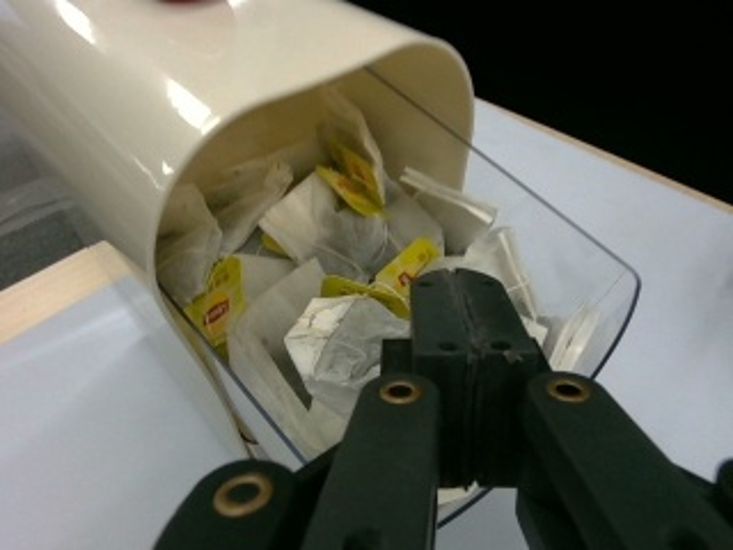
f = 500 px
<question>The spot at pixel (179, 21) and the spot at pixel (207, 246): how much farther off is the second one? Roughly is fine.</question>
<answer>The spot at pixel (207, 246) is farther by 4 cm.</answer>
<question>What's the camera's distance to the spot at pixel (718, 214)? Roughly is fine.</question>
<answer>Looks like 40 cm.</answer>
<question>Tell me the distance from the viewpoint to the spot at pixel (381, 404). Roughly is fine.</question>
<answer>7 cm or so.</answer>
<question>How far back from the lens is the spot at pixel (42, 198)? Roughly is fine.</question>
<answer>153 cm.</answer>
